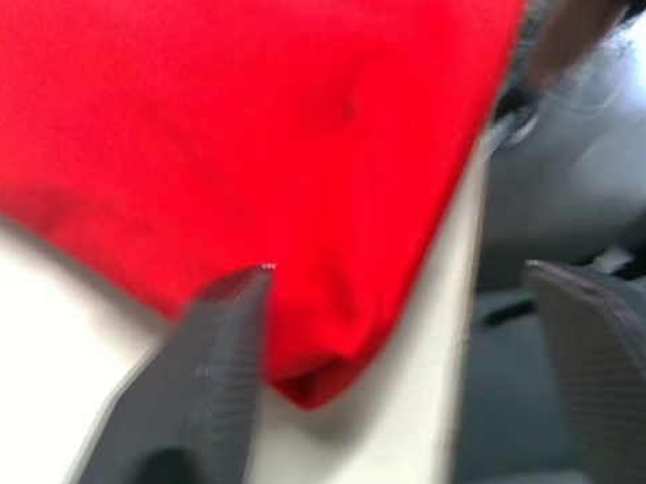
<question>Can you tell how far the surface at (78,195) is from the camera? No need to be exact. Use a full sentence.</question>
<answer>The picture puts the surface at (78,195) at a depth of 106mm.</answer>
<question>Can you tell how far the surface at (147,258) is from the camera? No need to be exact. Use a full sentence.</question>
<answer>The picture puts the surface at (147,258) at a depth of 102mm.</answer>
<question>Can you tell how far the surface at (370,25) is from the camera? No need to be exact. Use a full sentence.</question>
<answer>The picture puts the surface at (370,25) at a depth of 130mm.</answer>
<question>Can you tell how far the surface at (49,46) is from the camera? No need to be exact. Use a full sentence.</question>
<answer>The picture puts the surface at (49,46) at a depth of 121mm.</answer>
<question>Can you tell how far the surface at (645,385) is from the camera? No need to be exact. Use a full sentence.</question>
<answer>The picture puts the surface at (645,385) at a depth of 61mm.</answer>
